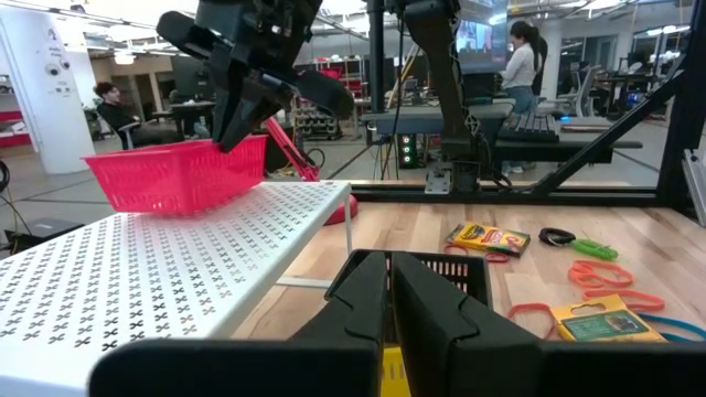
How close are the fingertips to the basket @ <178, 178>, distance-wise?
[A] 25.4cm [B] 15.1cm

A

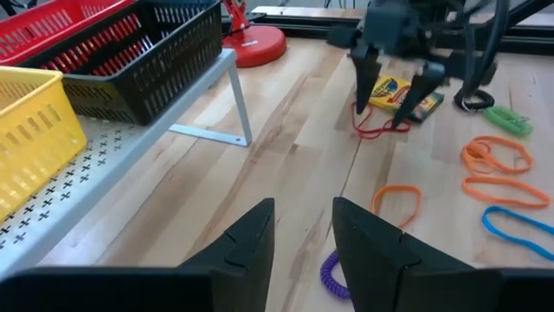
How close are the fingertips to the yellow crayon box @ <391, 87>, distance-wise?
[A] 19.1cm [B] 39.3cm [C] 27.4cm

B

